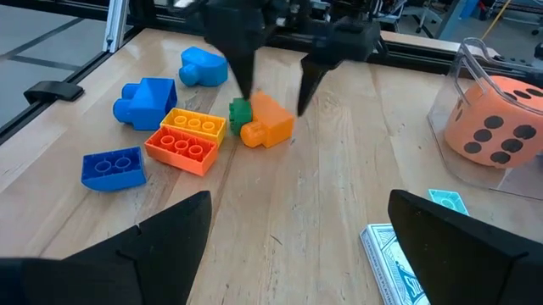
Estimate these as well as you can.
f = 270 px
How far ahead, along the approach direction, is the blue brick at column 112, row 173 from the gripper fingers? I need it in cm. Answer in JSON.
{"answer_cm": 12.6}
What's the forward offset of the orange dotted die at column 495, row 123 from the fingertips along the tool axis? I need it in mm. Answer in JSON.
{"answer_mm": 188}
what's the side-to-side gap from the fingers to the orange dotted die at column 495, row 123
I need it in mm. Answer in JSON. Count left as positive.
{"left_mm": -227}
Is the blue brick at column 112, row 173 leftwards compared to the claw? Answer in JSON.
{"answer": true}
